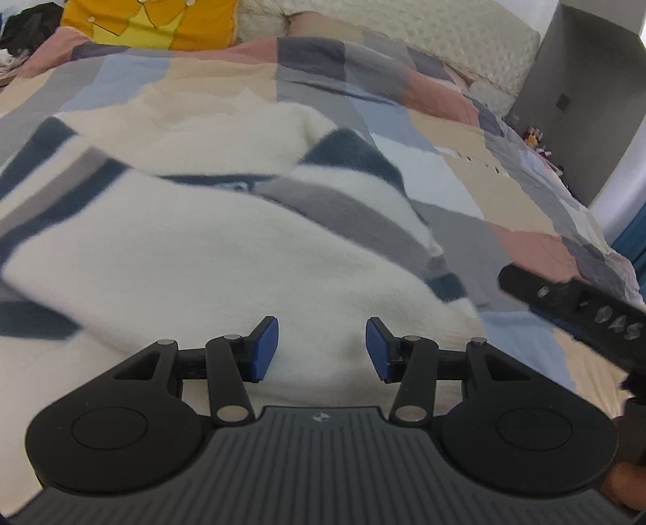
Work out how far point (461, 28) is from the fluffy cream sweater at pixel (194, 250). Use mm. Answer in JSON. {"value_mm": 1201}
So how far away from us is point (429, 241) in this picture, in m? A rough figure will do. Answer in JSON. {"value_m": 0.27}
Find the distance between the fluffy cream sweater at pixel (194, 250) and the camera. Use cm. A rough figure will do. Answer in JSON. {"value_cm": 19}
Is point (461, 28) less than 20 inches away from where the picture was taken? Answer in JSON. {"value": false}
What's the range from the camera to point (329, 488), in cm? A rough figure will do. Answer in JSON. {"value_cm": 4}
